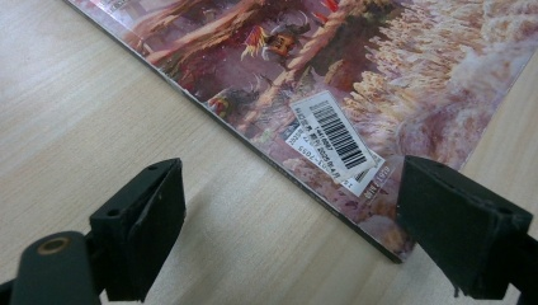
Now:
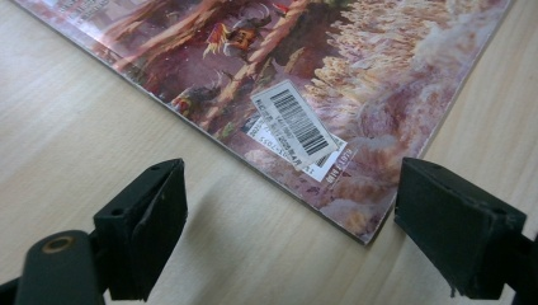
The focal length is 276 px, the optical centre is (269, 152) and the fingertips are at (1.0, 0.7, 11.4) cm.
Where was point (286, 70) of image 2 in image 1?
[325, 81]
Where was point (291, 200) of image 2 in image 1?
[325, 212]
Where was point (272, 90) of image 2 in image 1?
[311, 100]
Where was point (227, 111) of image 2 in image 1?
[266, 116]
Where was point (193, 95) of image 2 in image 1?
[230, 97]
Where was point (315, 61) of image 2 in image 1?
[354, 75]
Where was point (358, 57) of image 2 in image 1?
[396, 75]
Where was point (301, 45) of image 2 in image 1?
[340, 56]
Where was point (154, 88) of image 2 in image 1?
[189, 85]
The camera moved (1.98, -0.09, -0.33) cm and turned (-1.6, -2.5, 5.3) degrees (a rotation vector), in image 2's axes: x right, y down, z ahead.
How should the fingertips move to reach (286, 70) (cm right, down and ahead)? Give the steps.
Same point in image 1: (325, 81)
Lens distortion: small
Without the rotation = (325, 81) rotated by (1.6, 2.5, -5.3) degrees = (331, 66)
Disparity in x = 331 - 286 = 45 px
Pixels from centre = 331 - 269 = 62 px
Depth = (focal length * move right - pixels from centre * move ahead) / disparity = (276 * 1.98 - 62 * (-0.33)) / 45 = (546.48 - (-20.46)) / 45 = 566.94 / 45 = 12.6 cm
Right of the camera = (x - centre x) * depth / focal length = (286 - 269) * 12.6 / 276 = 0.8 cm
Down from the camera = (y - centre y) * depth / focal length = (70 - 152) * 12.6 / 276 = -3.7 cm
Offset = (right, down, depth) - fingertips = (0.8, -3.7, 12.6) - (1.0, 0.7, 11.4) = (-0.2, -4.4, 1.2) cm
Would the fingertips close on that exact spot? no
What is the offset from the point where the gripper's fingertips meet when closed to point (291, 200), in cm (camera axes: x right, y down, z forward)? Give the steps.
Same point in image 1: (325, 212)
Lens distortion: small
Without the rotation = (325, 212) rotated by (1.6, 2.5, -5.3) degrees = (342, 199)
Disparity in x = 342 - 291 = 51 px
Pixels from centre = 342 - 269 = 73 px
Depth = (focal length * move right - pixels from centre * move ahead) / disparity = (276 * 1.98 - 73 * (-0.33)) / 51 = (546.48 - (-24.09)) / 51 = 570.57 / 51 = 11.2 cm
Right of the camera = (x - centre x) * depth / focal length = (291 - 269) * 11.2 / 276 = 0.9 cm
Down from the camera = (y - centre y) * depth / focal length = (200 - 152) * 11.2 / 276 = 1.9 cm
Offset = (right, down, depth) - fingertips = (0.9, 1.9, 11.2) - (1.0, 0.7, 11.4) = (-0.1, 1.2, -0.2) cm
Would the fingertips close on that exact spot? maybe
